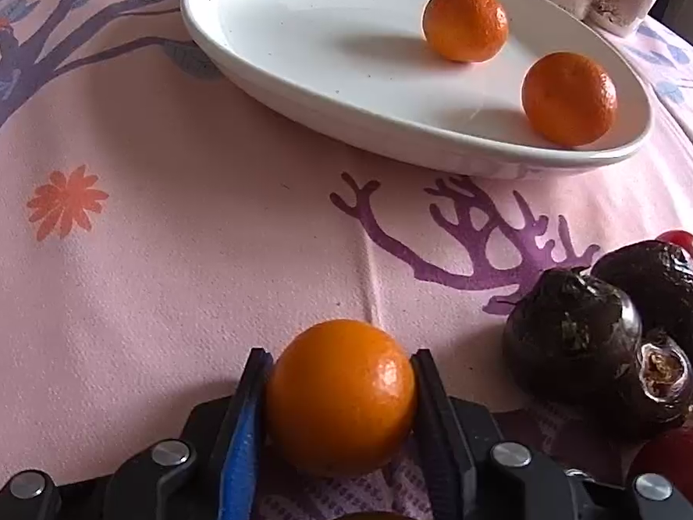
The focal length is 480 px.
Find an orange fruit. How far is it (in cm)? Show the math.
Location: (342, 382)
Opposite edges: (265, 398), (414, 398)
Apparent size = 414 − 265 = 149 px
True size ≈ 3.3 cm
Depth = focal length × true size / apparent size = 480 × 3.3 / 149 = 10.6 cm
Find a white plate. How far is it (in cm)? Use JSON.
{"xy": [316, 26], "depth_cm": 25.2}
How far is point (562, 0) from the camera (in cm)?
35.8
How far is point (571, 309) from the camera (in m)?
0.12
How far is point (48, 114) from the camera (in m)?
0.18
